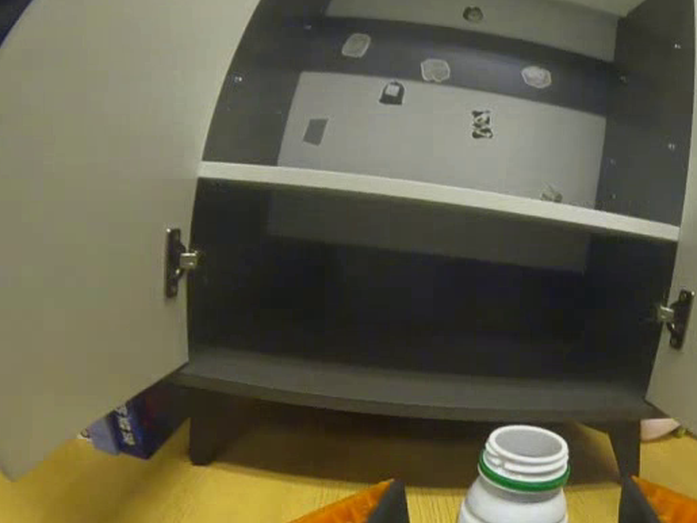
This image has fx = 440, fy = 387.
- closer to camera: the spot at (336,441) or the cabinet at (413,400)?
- the cabinet at (413,400)
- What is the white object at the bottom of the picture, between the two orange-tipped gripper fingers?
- It is a white plastic bottle with a green ring around its neck.
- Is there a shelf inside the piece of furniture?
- Yes, a light-edged shelf runs across the inside.
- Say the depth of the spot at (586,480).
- 373mm
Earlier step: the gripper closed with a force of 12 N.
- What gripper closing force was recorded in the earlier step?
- The recorded closing force was 12 N.
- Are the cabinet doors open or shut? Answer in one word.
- Open
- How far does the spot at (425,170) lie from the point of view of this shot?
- 622mm
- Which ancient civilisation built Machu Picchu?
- Machu Picchu was built by the Inca.
